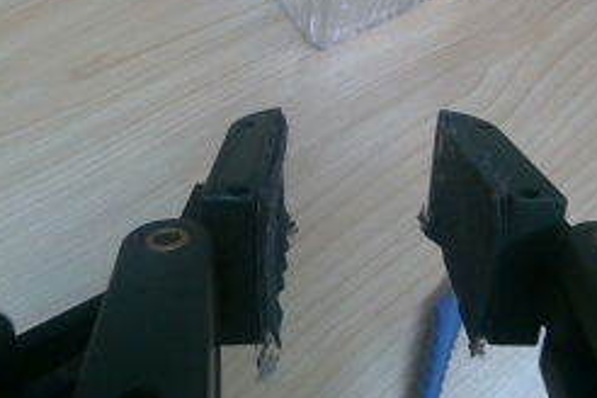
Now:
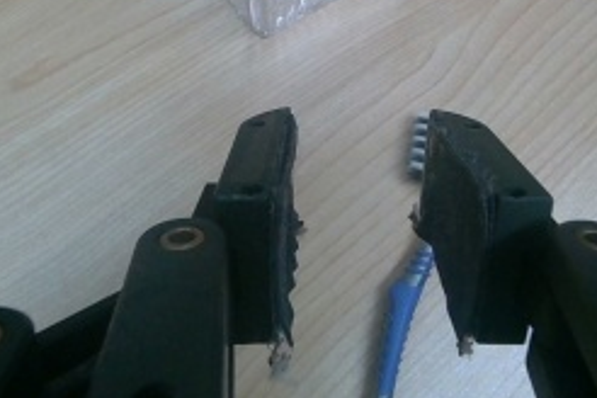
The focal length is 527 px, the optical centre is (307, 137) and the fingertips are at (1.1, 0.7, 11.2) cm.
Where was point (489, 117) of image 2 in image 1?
[537, 144]
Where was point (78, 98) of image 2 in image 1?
[135, 93]
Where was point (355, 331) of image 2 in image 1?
[397, 346]
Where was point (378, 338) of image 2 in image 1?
[421, 355]
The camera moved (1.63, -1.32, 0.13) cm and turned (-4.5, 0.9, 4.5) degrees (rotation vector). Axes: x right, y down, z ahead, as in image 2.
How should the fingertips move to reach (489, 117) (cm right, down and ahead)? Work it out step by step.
Match in image 1: (537, 144)
Lens distortion: small
With the camera's turn undone = (537, 144) rotated by (4.5, -0.9, -4.5) degrees = (526, 85)
Parallax in x = 526 - 489 = 37 px
Pixels from centre = 526 - 307 = 219 px
Depth = (focal length · move right - pixels from centre · move ahead) / parallax = (527 · 1.63 - 219 · 0.13) / 37 = (859.01 - 28.47) / 37 = 830.54 / 37 = 22.4 cm
Right of the camera = (x - centre x) · depth / focal length = (489 - 307) · 22.4 / 527 = 7.7 cm
Down from the camera = (y - centre y) · depth / focal length = (117 - 137) · 22.4 / 527 = -0.9 cm
From the fingertips = (right, down, depth) - fingertips = (7.7, -0.9, 22.4) - (1.1, 0.7, 11.2) = (6.6, -1.6, 11.2) cm
Would the fingertips close on that exact spot? no
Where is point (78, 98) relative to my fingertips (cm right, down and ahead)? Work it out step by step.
Match in image 1: (135, 93)
Lens distortion: small
With the camera's turn undone = (135, 93) rotated by (4.5, -0.9, -4.5) degrees = (120, 65)
Parallax in x = 120 - 78 = 42 px
Pixels from centre = 120 - 307 = -187 px
Depth = (focal length · move right - pixels from centre · move ahead) / parallax = (527 · 1.63 - (-187) · 0.13) / 42 = (859.01 - (-24.31)) / 42 = 883.32 / 42 = 21.0 cm
Right of the camera = (x - centre x) · depth / focal length = (78 - 307) · 21.0 / 527 = -9.1 cm
Down from the camera = (y - centre y) · depth / focal length = (98 - 137) · 21.0 / 527 = -1.6 cm
From the fingertips = (right, down, depth) - fingertips = (-9.1, -1.6, 21.0) - (1.1, 0.7, 11.2) = (-10.2, -2.3, 9.8) cm
Would the fingertips close on that exact spot? no
